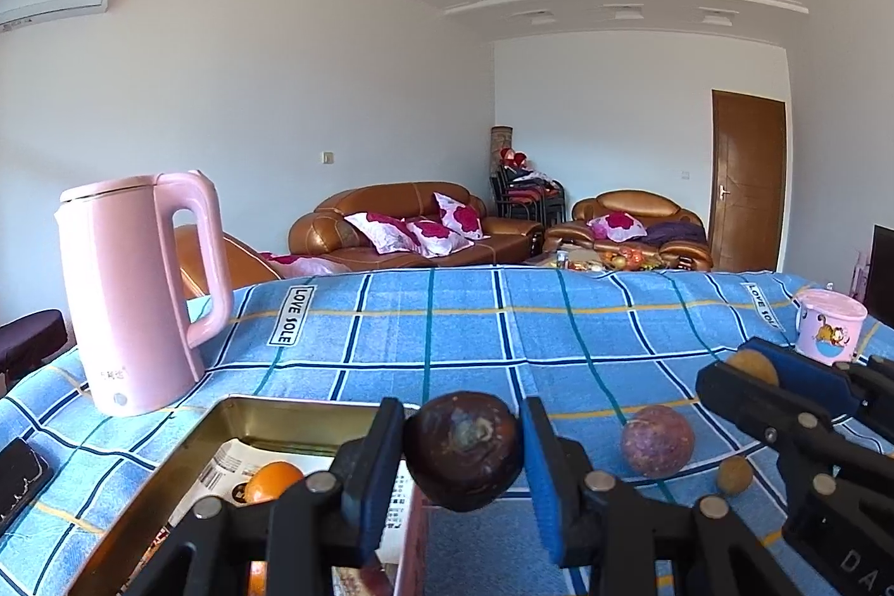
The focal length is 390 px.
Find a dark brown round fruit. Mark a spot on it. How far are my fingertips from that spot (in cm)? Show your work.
Where the fingertips would meet: pixel (460, 411), depth ≈ 13.1 cm
Dark brown round fruit: pixel (464, 450), depth ≈ 10.5 cm
Forward = object depth − fingertip depth = 10.5 − 13.1 = -2.6 cm
Right of the fingertips ≈ 0.1 cm
Down from the fingertips ≈ 0.5 cm
Straight-line distance = √(forward² + right² + down²) = √((-2.6)² + 0.1² + 0.5²) = 2.6 cm
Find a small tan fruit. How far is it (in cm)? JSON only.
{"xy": [735, 474], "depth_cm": 18.4}
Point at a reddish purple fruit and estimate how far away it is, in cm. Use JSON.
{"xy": [656, 441], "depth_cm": 20.3}
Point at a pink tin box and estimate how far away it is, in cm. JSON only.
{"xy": [268, 428], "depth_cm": 24.3}
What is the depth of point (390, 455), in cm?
9.5
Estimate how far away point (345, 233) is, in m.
2.32
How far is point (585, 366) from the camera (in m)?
0.35
